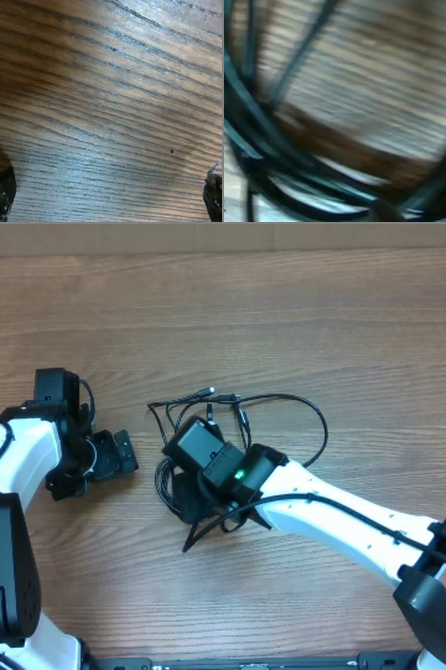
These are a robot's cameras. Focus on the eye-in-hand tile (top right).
distance camera point (415,12)
14.5 cm
Let me know whether point (310,11) is farther from the camera than 23 cm.
Nope
Depth of point (400,53) from the viewer?
14.9 cm
For this image, determine the depth of point (348,203).
16.5 cm
Give me the depth of point (275,188).
17.0 cm
I'd like the distance from the camera to point (272,122).
16.0 cm
how far is point (310,11) from point (275,188) in real life
6.8 cm
